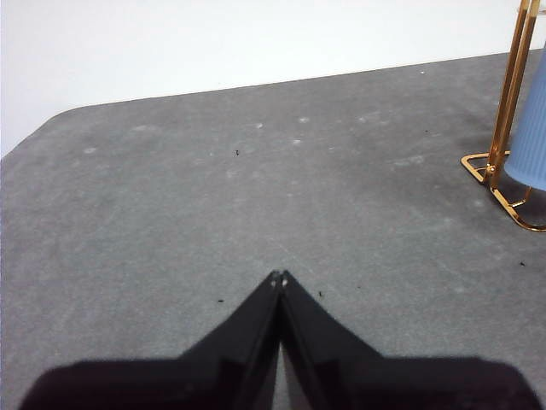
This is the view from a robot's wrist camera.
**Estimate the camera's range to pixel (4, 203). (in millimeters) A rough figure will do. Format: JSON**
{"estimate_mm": 433}

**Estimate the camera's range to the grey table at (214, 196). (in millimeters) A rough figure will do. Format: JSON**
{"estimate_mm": 398}

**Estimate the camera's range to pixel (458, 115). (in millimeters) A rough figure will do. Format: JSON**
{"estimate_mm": 496}

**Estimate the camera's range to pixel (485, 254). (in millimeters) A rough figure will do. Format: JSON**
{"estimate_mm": 289}

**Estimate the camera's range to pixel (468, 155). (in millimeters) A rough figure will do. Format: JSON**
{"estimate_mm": 408}

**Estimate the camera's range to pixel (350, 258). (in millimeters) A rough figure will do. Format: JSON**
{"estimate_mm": 301}

